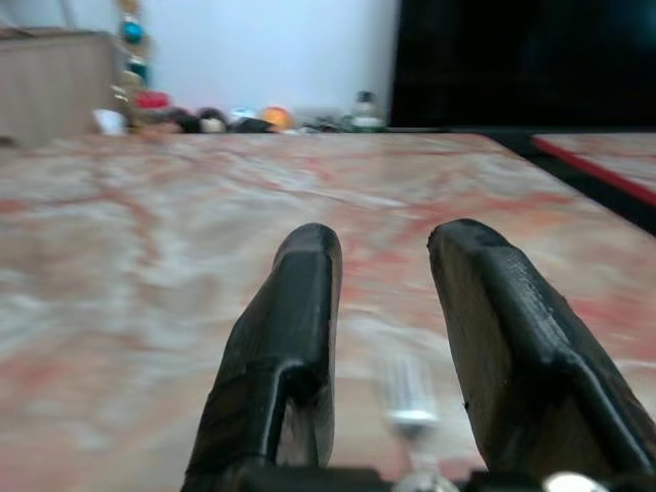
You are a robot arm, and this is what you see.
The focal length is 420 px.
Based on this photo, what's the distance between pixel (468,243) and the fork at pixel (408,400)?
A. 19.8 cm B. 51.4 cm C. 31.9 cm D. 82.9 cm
A
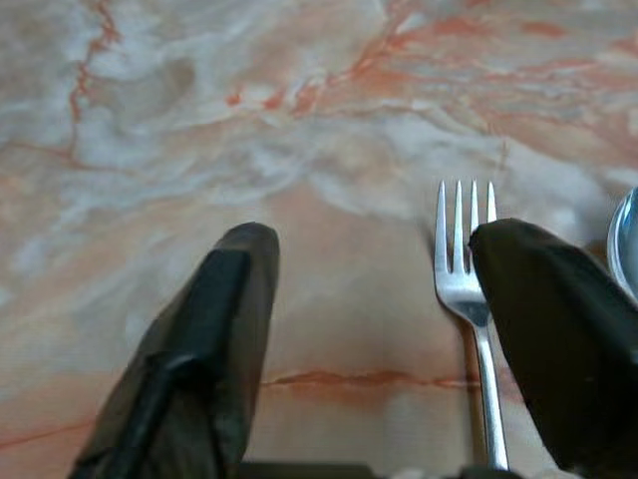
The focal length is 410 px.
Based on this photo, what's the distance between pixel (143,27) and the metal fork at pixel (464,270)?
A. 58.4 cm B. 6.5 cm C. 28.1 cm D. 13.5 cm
C
